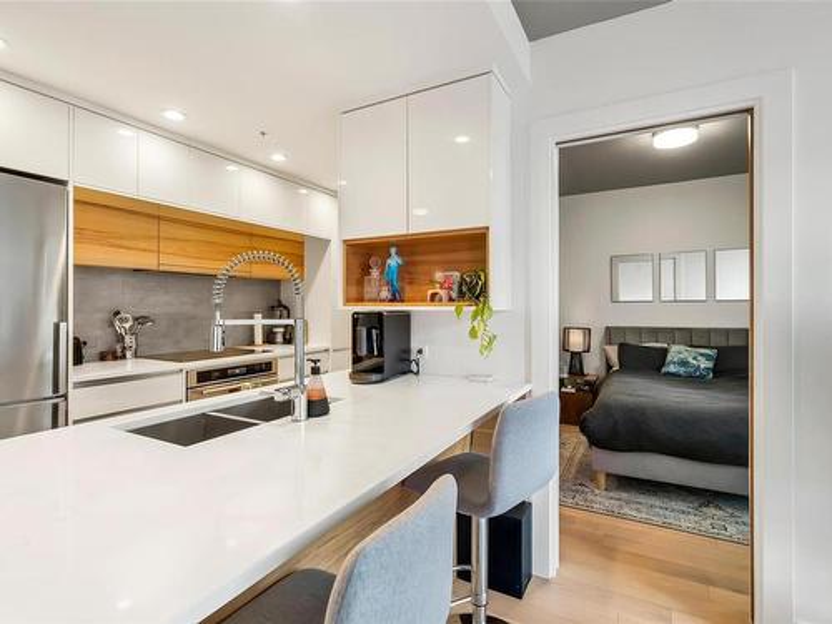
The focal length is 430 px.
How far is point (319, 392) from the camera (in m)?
1.51
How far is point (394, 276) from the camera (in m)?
2.35
